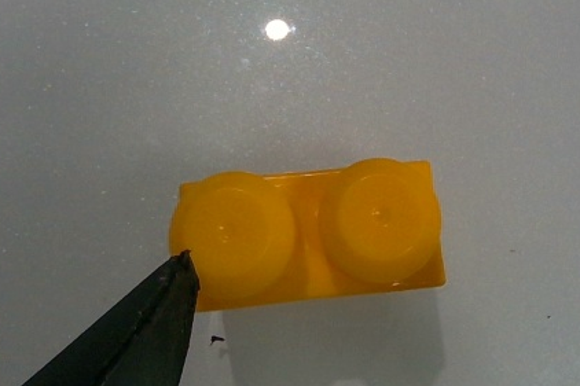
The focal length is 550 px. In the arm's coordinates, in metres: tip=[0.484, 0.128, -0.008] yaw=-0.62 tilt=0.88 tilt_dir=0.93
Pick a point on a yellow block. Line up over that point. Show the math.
Yellow block: pixel (309, 234)
Where the gripper would land: (392, 256)
Gap right in the image ≈ -0.018 m
Gap up in the image ≈ 0.006 m
Image right, in the arm's axes = (cos(yaw), sin(yaw)) = (cos(-0.62), sin(-0.62)) = (0.814, -0.581)
Image up, in the arm's axes = (-sin(yaw), cos(yaw)) = (0.581, 0.814)
Move = gap right × image right + gap up × image up = -0.018 × (0.814, -0.581) + 0.006 × (0.581, 0.814) = (-0.011, 0.015) m
New position = tip + move = (0.484, 0.128) + (-0.011, 0.015) = (0.473, 0.143) m
Distance to move = √((-0.011)² + 0.015²) = 0.019 m
Already lined up (within 0.02 m)? 0.019 < 0.02, so yes
